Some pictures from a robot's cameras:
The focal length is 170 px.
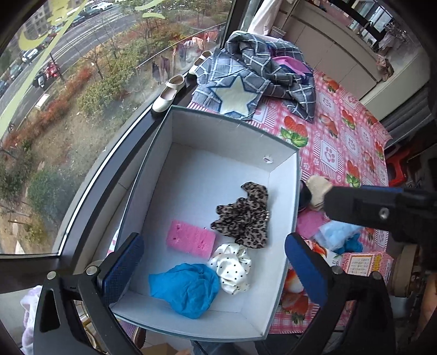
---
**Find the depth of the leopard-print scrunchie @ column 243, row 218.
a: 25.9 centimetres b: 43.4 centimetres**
a

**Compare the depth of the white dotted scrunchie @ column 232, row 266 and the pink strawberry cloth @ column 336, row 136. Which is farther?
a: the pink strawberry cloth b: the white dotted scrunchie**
a

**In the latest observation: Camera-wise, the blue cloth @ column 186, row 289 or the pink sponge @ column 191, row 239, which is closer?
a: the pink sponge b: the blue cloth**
b

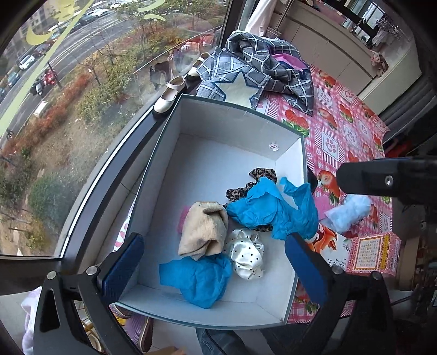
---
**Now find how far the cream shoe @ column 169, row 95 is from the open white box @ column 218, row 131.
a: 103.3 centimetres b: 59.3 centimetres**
b

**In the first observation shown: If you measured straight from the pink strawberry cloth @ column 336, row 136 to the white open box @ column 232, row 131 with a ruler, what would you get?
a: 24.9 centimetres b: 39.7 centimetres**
b

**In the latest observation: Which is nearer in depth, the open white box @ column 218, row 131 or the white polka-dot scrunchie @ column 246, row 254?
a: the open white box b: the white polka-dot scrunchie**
b

